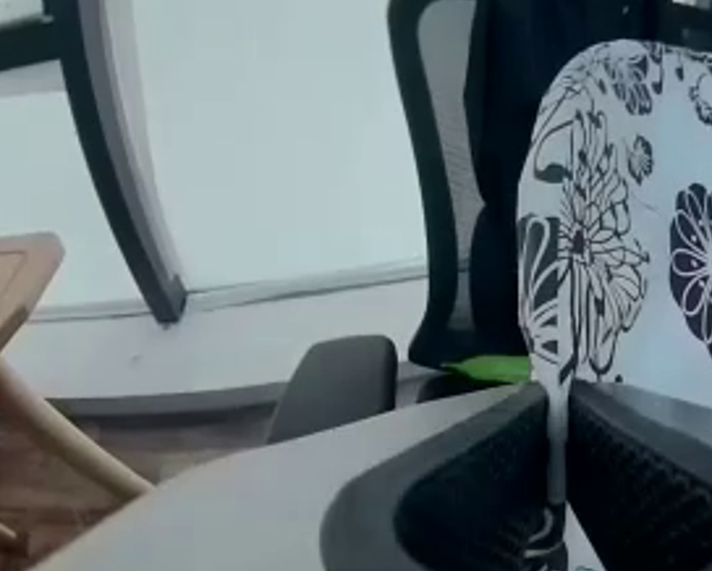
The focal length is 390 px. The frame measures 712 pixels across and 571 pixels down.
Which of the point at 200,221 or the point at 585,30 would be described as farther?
the point at 200,221

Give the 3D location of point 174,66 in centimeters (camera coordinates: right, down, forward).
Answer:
(-47.7, -48.5, 92.6)

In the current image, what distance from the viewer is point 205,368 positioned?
1183 millimetres

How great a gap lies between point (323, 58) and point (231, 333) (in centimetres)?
78.8

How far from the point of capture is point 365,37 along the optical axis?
0.859m

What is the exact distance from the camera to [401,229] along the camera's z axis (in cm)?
120.7

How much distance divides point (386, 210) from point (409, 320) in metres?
0.322

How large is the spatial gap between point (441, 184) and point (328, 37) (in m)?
0.624

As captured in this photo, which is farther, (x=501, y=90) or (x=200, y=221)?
(x=200, y=221)

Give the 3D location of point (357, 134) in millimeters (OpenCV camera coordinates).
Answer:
(-13, -382, 1021)

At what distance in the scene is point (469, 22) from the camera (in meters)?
0.400

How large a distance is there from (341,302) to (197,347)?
1.415 ft

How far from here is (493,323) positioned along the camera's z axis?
1.783 ft

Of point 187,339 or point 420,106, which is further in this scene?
point 187,339

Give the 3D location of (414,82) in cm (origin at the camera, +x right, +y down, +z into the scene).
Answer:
(5.7, -24.0, 44.2)

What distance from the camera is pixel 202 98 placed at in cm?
97.3

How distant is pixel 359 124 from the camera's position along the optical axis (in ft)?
3.281

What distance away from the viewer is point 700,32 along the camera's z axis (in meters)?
0.333

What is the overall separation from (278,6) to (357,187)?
50.3 cm

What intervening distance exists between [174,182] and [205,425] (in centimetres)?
63.7

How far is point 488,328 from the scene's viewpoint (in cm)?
55.2
